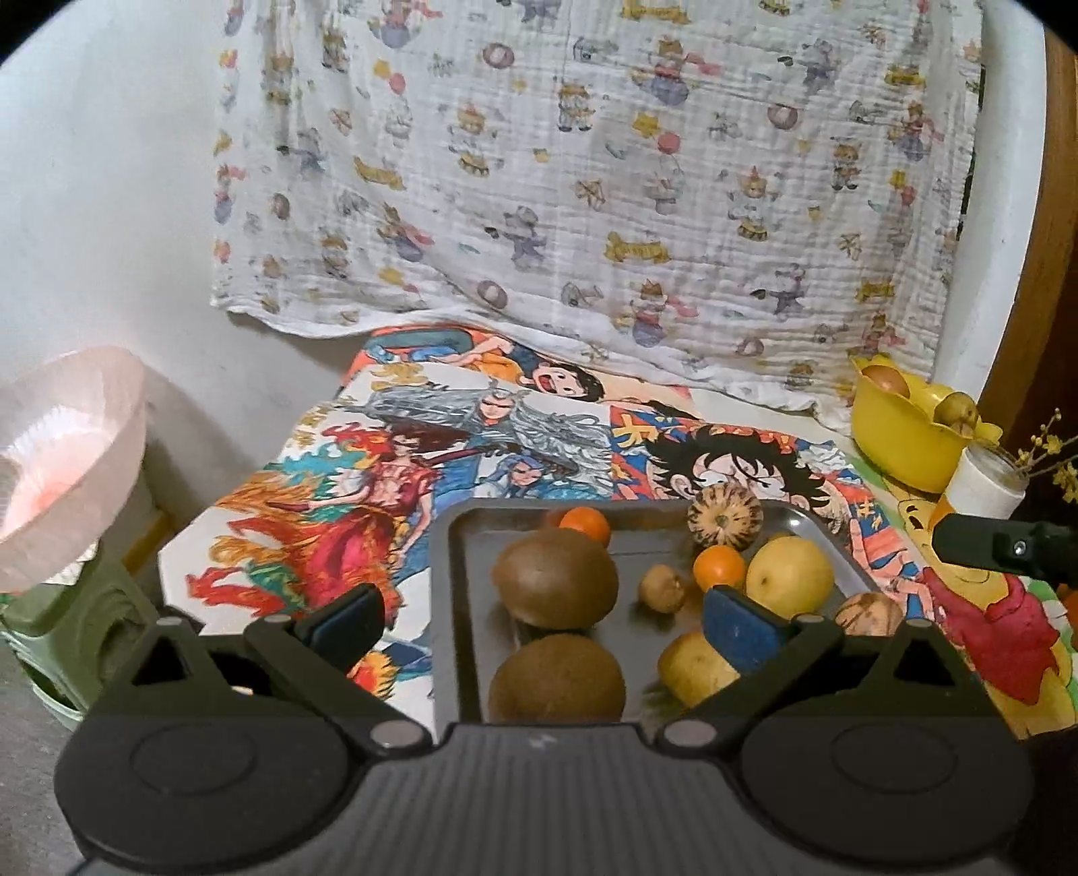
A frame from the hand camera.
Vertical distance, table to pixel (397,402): 0 mm
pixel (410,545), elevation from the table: 0 mm
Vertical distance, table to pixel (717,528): 31 mm
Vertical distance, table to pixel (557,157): 232 mm
